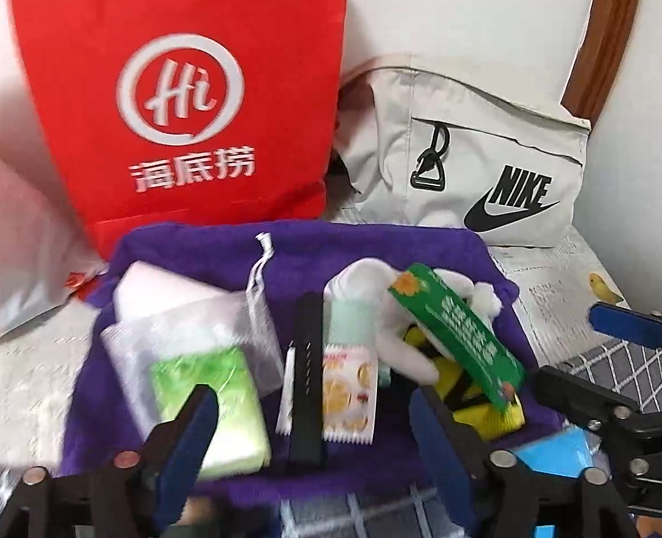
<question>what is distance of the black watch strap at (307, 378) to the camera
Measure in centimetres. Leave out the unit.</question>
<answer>22.1</answer>
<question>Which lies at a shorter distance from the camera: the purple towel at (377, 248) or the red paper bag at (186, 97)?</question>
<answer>red paper bag</answer>
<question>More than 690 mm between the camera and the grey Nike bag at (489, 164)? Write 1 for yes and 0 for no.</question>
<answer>0</answer>
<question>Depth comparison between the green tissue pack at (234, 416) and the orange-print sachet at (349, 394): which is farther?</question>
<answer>orange-print sachet</answer>
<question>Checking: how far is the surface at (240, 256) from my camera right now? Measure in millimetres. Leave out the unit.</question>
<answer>286</answer>
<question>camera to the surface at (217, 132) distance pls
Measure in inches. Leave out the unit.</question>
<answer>8.9</answer>
